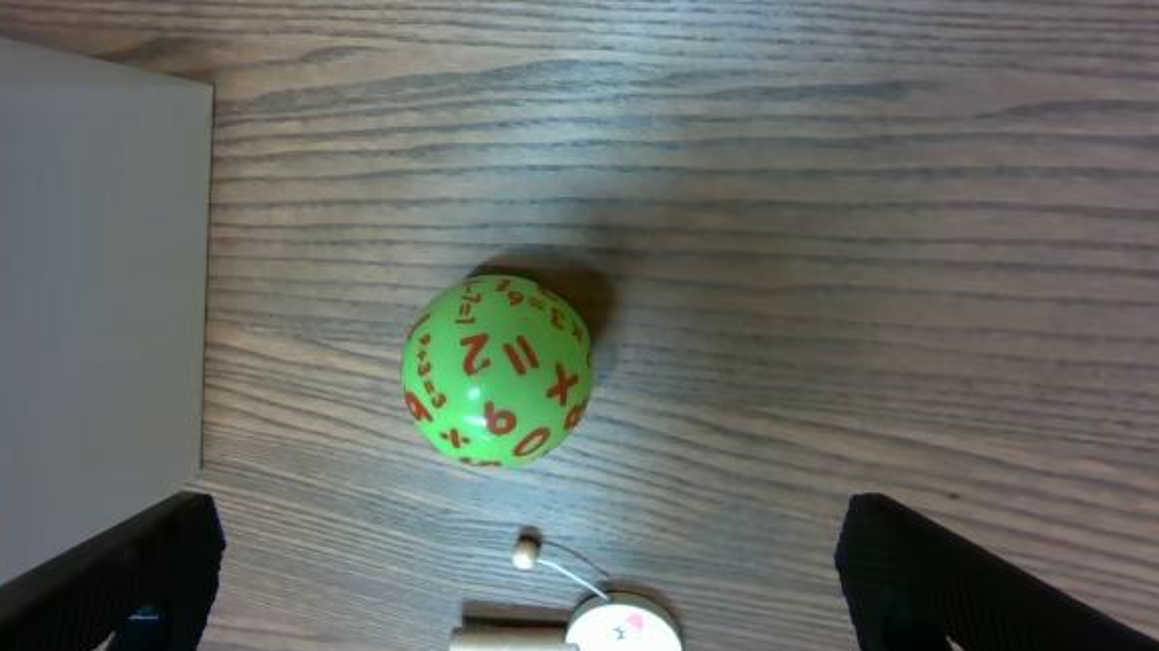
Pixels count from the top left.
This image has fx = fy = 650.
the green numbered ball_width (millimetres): 60
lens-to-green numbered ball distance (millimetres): 195
